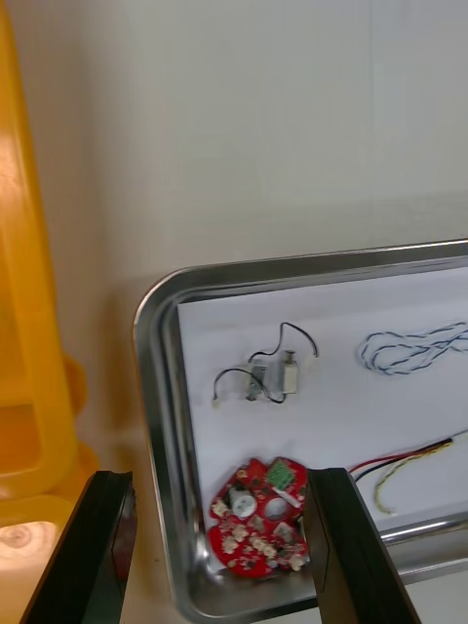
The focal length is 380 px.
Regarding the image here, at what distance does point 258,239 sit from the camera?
24.8cm

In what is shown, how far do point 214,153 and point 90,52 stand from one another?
0.09 m

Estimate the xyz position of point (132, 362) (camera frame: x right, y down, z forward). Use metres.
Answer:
(-0.060, 0.039, 0.250)

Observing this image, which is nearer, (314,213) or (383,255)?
(383,255)

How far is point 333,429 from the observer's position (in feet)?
0.93

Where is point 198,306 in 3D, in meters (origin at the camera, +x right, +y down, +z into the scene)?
(-0.017, 0.003, 0.247)

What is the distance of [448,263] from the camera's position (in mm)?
265

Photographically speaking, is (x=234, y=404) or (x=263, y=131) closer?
(x=263, y=131)

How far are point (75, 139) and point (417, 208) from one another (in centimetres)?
22.5

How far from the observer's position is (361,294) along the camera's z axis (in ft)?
0.87

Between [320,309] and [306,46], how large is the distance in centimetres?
16.4

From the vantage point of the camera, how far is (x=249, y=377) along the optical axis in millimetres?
263

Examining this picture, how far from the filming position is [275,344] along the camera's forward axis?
0.859ft

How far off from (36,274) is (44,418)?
6.8 cm

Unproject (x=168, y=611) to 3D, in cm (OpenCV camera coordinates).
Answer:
(-4.4, 24.0, 29.4)

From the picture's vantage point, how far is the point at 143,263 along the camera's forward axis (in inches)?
9.40

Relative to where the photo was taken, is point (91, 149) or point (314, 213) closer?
point (91, 149)

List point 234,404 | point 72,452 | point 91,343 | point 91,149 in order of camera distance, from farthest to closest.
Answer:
point 234,404
point 91,343
point 91,149
point 72,452

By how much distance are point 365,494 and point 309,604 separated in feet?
0.29

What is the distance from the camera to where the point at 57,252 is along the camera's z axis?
0.752 ft

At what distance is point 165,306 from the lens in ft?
0.72

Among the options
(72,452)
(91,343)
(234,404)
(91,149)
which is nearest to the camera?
(72,452)

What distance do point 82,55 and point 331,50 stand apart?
147mm
